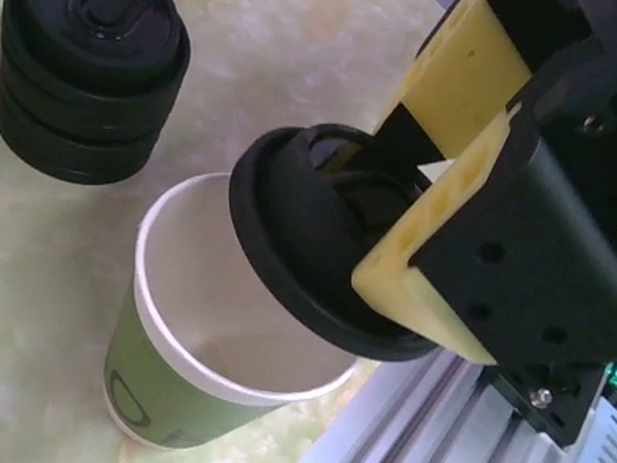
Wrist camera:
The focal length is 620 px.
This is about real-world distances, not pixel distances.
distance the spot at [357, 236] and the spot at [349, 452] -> Roughly 185 mm in a straight line.
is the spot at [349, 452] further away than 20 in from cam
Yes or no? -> no
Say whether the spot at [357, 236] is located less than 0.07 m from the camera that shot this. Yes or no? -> no
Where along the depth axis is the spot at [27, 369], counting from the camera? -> It's roughly 259 mm from the lens.
